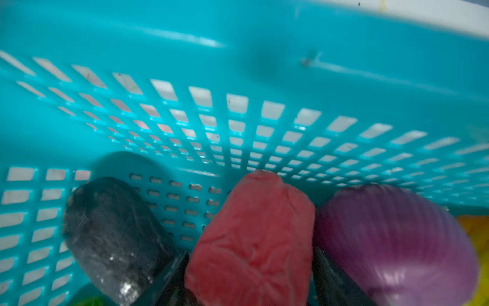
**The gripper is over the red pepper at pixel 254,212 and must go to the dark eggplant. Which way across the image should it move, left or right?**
Left

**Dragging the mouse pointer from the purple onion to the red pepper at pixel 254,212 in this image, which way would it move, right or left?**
Left

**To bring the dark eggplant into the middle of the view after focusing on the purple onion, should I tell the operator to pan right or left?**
Left

